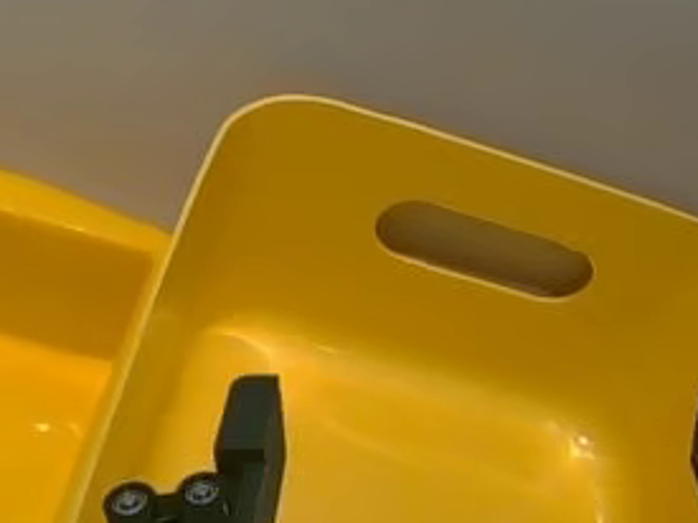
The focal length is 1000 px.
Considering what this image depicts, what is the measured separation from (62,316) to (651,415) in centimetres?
22.1

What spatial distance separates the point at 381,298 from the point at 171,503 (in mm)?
229

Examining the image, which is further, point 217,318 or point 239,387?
point 217,318

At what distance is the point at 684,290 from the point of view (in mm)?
351

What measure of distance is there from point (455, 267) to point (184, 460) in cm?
11.9

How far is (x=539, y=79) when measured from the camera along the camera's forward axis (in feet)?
0.99

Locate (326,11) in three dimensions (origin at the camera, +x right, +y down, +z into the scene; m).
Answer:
(-0.007, -0.075, 0.297)

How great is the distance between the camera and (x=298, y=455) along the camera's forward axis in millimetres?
372

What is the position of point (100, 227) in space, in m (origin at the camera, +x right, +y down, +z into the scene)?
(-0.077, -0.011, 0.318)

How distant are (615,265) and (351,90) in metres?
0.11

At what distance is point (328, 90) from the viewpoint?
320mm

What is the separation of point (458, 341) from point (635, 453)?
8.4cm

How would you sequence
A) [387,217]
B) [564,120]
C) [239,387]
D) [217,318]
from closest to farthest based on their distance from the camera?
[239,387], [564,120], [387,217], [217,318]

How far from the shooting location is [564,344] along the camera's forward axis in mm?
383

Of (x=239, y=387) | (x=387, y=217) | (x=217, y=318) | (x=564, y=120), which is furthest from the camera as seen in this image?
(x=217, y=318)

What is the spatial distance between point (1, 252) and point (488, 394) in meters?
0.19

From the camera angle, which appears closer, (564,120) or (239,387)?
(239,387)

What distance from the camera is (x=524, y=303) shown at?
1.212 feet

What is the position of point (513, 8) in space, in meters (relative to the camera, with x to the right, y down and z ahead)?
(0.048, -0.074, 0.285)

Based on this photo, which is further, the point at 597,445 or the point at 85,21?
the point at 597,445

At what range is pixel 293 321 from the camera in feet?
1.28

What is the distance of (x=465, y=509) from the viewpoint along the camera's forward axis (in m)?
0.38

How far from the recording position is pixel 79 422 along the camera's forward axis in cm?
35.1
